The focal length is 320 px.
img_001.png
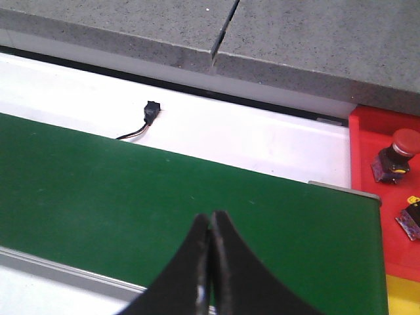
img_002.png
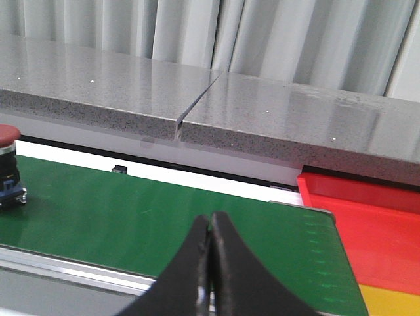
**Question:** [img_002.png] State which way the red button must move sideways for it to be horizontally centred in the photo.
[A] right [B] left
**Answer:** [A]

